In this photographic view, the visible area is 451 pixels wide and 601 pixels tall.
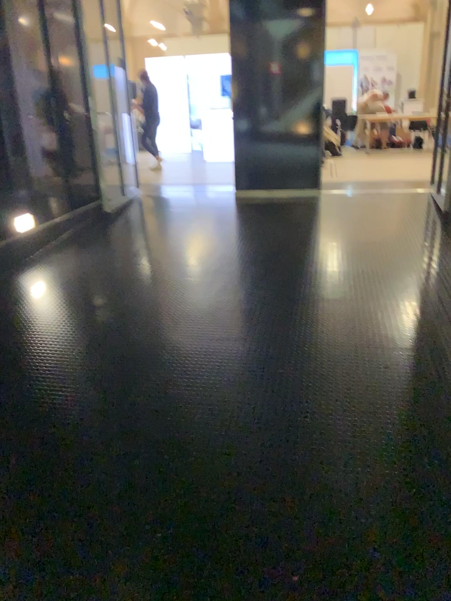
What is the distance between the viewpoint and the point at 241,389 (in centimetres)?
251

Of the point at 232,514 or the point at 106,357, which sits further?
the point at 106,357

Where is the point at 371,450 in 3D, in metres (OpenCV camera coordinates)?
(0.60, 0.63, 2.08)

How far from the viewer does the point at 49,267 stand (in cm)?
438

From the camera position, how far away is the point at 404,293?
3.43 meters

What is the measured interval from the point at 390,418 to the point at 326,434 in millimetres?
315

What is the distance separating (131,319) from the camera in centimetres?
331

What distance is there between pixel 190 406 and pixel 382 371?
1.01 metres

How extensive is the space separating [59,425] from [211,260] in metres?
2.21

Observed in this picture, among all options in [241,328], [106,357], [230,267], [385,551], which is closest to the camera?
[385,551]

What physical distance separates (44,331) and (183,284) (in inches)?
42.4

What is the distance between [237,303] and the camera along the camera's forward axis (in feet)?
11.3

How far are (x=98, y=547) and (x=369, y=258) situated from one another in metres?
3.10

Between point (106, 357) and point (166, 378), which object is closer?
point (166, 378)

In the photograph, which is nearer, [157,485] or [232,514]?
[232,514]

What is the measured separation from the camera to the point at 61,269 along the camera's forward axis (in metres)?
4.29

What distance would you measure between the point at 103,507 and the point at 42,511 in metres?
0.23

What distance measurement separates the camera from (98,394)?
255cm

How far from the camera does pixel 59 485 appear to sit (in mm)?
1982

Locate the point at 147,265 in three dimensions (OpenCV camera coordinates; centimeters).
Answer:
(-66, -28, 423)

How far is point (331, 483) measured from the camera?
192cm

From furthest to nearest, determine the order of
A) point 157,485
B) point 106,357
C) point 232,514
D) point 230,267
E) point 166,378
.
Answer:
point 230,267 → point 106,357 → point 166,378 → point 157,485 → point 232,514

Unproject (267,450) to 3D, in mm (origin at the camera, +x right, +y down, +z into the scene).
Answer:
(174, 640, 2105)
